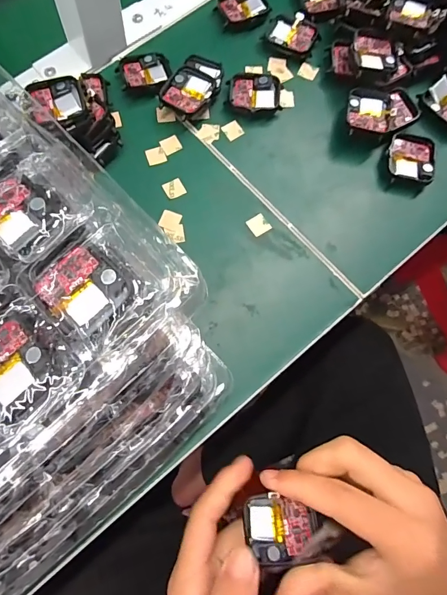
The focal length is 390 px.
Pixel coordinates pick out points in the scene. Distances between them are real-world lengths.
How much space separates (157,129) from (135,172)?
0.04 metres

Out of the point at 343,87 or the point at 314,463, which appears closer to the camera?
the point at 314,463

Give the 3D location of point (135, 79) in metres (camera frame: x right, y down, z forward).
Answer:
(-0.079, -0.190, 0.328)

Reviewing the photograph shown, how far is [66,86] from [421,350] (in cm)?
107.1

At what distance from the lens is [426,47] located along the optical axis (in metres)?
0.35

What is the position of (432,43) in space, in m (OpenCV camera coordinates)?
(0.171, -0.214, 0.351)

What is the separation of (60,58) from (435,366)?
1082mm

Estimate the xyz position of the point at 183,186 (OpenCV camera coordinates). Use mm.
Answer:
(-35, -91, 315)

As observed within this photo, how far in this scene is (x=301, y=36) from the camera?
1.181 feet

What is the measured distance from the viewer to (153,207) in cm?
30.6

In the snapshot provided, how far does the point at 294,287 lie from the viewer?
301mm

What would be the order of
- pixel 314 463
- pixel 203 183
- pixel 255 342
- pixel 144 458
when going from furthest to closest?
pixel 203 183
pixel 255 342
pixel 314 463
pixel 144 458

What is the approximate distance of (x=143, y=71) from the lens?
13.17 inches

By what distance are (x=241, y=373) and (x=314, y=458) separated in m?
0.07

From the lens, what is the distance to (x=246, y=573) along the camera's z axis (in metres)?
0.20

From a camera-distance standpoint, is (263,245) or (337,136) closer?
(263,245)

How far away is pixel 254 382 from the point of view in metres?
0.28

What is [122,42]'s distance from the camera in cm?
33.5

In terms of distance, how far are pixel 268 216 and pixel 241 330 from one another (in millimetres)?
95

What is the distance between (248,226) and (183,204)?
55 millimetres

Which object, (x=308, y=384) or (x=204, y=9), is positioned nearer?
(x=204, y=9)

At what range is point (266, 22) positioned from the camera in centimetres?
36.2

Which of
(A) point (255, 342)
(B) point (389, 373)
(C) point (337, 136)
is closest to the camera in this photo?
(A) point (255, 342)
